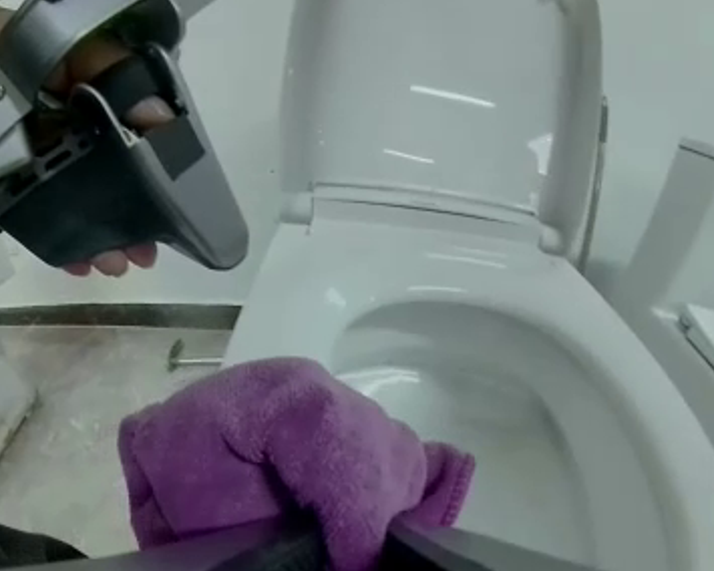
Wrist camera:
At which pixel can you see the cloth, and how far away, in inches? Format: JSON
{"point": [284, 447], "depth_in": 3}
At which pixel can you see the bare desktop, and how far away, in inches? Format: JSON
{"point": null, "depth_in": null}
